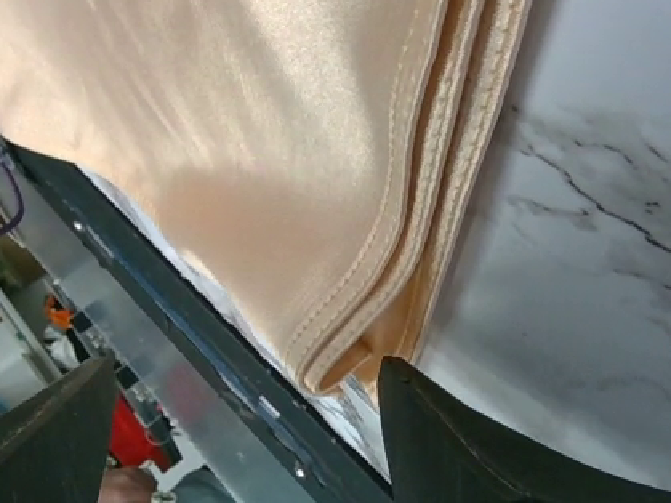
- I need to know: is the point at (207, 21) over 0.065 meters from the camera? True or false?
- true
